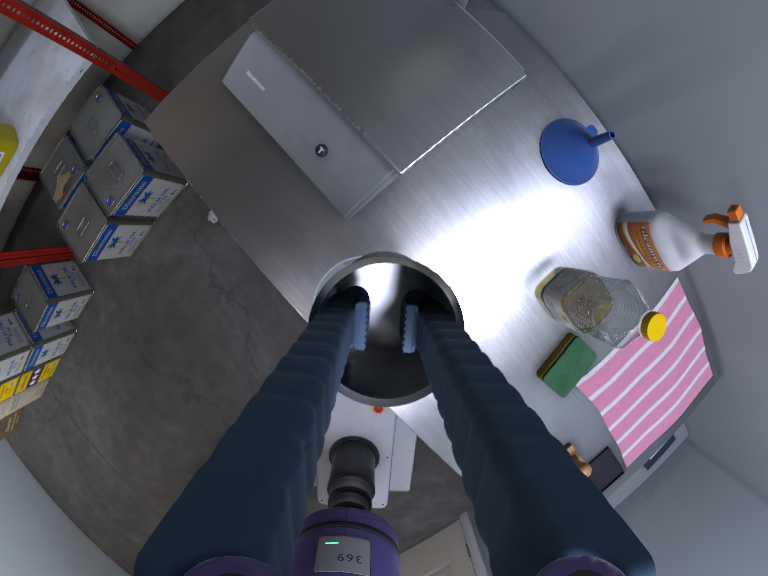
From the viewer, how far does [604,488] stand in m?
0.61

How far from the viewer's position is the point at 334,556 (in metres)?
0.65

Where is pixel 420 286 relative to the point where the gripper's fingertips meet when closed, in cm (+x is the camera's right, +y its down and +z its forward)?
(3.5, -2.6, 5.2)

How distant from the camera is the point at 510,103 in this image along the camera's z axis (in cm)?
50.3

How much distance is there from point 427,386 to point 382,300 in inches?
4.98

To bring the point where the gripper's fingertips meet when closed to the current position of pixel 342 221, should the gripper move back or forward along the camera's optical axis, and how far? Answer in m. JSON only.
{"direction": "forward", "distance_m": 0.223}

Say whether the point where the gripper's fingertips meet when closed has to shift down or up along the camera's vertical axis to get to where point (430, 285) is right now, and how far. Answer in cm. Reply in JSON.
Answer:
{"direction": "up", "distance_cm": 2.7}

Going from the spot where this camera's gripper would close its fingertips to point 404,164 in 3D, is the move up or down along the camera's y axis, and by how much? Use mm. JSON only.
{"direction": "up", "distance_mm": 172}

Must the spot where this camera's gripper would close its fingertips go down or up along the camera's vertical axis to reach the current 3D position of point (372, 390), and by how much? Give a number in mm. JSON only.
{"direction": "down", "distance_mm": 51}

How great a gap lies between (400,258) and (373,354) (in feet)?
0.45

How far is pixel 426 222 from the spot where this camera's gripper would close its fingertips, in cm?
26.4

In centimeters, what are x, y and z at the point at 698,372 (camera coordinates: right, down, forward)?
(70.6, 19.0, 58.2)

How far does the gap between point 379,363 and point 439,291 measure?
86 mm

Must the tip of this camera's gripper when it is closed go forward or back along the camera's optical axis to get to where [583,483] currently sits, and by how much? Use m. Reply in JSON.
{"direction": "back", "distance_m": 0.233}

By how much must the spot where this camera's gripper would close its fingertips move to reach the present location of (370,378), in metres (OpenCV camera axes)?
(-0.011, 0.047, -0.020)

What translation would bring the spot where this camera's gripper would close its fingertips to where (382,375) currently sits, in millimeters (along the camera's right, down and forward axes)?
(-2, 47, -11)

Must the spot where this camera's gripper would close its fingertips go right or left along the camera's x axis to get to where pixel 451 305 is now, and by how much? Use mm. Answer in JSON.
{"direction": "right", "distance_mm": 45}

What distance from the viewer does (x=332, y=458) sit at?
4.186 feet

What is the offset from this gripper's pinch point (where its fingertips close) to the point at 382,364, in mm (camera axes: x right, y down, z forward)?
(-2, 43, 14)

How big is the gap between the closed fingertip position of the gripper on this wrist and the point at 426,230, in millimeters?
260
